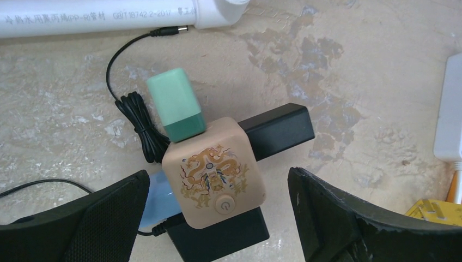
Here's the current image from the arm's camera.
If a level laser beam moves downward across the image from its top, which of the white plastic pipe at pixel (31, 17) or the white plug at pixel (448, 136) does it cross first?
The white plastic pipe
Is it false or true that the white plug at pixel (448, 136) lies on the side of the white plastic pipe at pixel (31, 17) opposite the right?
False
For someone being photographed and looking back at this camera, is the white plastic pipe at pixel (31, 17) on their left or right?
Right
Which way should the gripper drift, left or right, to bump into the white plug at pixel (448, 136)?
Right
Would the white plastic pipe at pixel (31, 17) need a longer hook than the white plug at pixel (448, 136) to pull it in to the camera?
No
